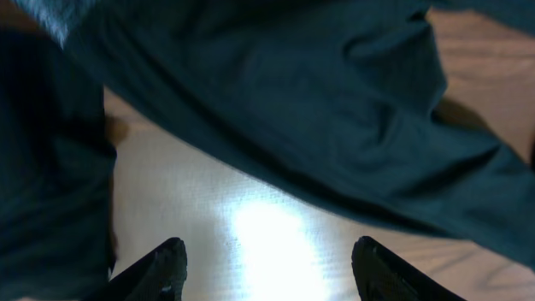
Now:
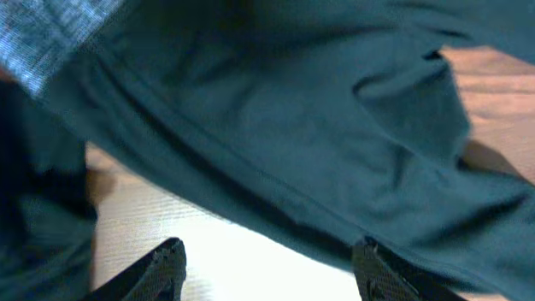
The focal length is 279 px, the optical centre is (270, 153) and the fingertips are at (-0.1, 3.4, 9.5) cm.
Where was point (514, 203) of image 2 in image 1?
[486, 156]
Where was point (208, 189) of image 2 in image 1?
[213, 138]
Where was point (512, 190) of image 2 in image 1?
[484, 145]
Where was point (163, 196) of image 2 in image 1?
[174, 141]
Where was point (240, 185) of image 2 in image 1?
[242, 135]
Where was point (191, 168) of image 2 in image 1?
[199, 119]
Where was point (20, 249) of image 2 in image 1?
[54, 179]
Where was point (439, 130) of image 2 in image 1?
[420, 88]
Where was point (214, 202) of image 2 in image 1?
[218, 150]
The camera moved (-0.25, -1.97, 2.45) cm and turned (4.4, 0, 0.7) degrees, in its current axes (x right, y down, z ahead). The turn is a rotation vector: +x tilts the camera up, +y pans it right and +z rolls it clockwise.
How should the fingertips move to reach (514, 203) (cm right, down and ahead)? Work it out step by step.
Same point in image 1: (486, 156)
Lens distortion: small
Without the rotation = (486, 156) rotated by (-4.4, 0, -0.7) degrees = (487, 175)
Disparity in y = 175 - 203 = -28 px
Pixels from centre = 175 - 153 = 22 px
Depth = (focal length * move down - pixels from centre * move ahead) / disparity = (279 * (-1.97) - 22 * 2.45) / (-28) = (-549.63 - 53.9) / (-28) = -603.53 / (-28) = 21.6 cm
Right of the camera ~ 19.2 cm
Down from the camera ~ 3.9 cm
From the fingertips = (right, down, depth) - fingertips = (19.2, 3.9, 21.6) - (-0.1, 3.4, 9.5) = (19.3, 0.5, 12.1) cm
Between the fingers? no
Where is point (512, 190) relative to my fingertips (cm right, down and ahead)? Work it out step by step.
Same point in image 1: (484, 145)
Lens distortion: small
Without the rotation = (484, 145) rotated by (-4.4, 0, -0.7) degrees = (484, 164)
Disparity in x = 484 - 512 = -28 px
Pixels from centre = 484 - 270 = 214 px
Depth = (focal length * move right - pixels from centre * move ahead) / disparity = (279 * (-0.25) - 214 * 2.45) / (-28) = (-69.75 - 524.3) / (-28) = -594.05 / (-28) = 21.2 cm
Right of the camera ~ 18.7 cm
Down from the camera ~ 2.9 cm
From the fingertips = (right, down, depth) - fingertips = (18.7, 2.9, 21.2) - (-0.1, 3.4, 9.5) = (18.8, -0.5, 11.7) cm
Between the fingers? no
